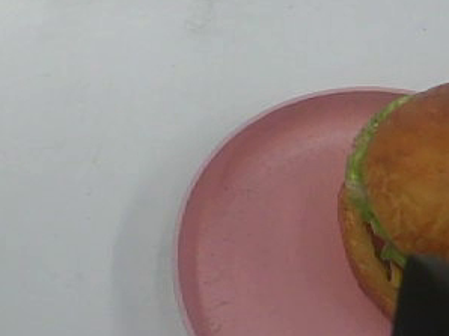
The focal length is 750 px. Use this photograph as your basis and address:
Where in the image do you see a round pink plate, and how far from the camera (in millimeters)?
[262, 275], 388 millimeters

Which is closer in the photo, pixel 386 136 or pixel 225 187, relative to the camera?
pixel 386 136

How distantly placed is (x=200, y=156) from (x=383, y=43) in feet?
0.482

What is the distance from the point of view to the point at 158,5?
1.668 ft

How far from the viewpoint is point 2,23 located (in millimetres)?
501

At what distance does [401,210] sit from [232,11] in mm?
232

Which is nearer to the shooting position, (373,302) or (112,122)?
(373,302)

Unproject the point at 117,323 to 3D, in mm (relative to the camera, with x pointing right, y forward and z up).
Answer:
(-53, 378, -76)

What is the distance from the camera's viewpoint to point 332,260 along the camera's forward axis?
39.3cm

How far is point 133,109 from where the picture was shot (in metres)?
0.457

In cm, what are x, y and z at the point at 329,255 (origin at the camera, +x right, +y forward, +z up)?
(5.3, 39.5, -4.4)

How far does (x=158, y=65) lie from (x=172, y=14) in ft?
0.157

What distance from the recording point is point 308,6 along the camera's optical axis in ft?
1.663

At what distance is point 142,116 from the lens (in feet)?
1.487

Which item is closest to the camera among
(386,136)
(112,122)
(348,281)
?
(386,136)

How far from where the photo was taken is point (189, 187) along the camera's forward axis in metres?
0.394

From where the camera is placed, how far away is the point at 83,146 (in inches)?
17.36

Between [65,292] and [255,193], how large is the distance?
0.370ft
